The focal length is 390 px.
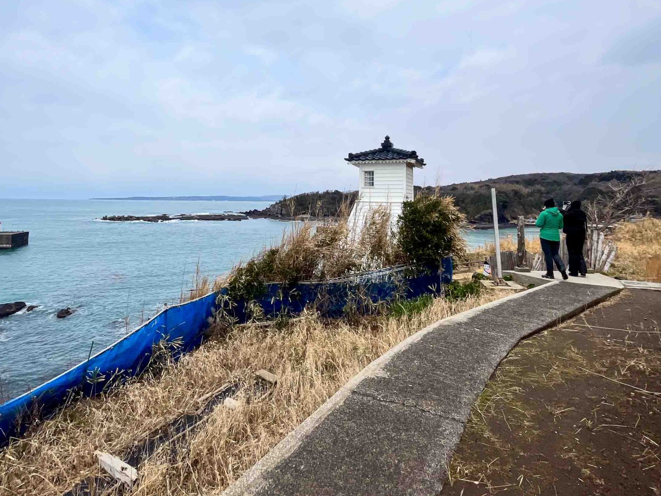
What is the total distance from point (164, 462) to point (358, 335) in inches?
137

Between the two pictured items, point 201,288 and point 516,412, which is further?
point 201,288

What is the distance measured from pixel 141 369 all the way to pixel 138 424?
3.99 ft

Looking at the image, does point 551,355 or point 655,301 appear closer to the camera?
point 551,355

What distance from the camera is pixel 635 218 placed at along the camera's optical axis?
3048cm

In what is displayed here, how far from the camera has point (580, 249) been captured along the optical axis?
8.04 meters

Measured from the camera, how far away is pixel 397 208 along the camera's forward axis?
1366 centimetres

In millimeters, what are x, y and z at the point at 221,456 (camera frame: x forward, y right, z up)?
(3276, -943, -1791)

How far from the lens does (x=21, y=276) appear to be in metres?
20.6

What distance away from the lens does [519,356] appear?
13.4ft

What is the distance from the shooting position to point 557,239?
26.1ft

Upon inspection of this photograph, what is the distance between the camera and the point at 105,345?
9.54 m

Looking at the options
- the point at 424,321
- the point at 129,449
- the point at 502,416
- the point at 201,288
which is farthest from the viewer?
the point at 201,288

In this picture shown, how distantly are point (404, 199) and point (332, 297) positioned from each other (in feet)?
25.1

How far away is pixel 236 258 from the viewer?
2257 centimetres

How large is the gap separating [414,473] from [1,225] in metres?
77.9

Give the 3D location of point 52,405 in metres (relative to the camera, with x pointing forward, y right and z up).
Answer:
(4.40, -3.32, -1.89)

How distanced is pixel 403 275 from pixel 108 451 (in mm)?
5949

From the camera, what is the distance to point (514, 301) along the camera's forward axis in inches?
240

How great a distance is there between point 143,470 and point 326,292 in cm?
470

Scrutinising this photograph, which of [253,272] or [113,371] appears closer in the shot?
[113,371]

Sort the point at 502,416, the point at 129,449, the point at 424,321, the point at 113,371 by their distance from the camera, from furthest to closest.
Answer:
the point at 424,321
the point at 113,371
the point at 129,449
the point at 502,416

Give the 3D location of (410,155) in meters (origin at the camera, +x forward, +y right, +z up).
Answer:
(14.01, 2.78, 3.26)
